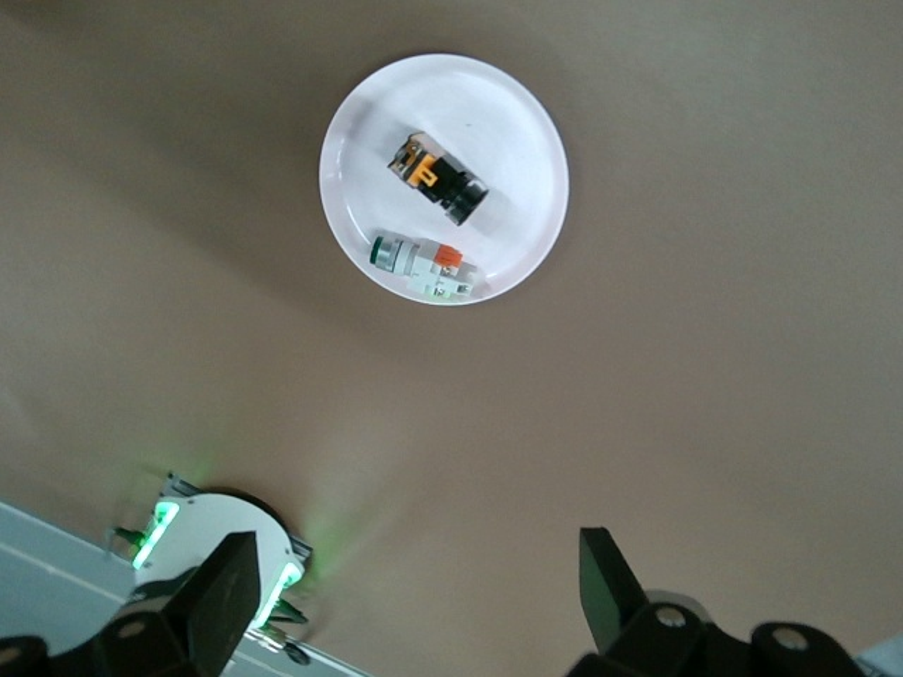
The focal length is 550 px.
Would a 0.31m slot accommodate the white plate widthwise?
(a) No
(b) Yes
(b)

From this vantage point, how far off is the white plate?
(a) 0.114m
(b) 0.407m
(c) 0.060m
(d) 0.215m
(b)

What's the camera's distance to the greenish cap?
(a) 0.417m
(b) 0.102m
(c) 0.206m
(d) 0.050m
(a)

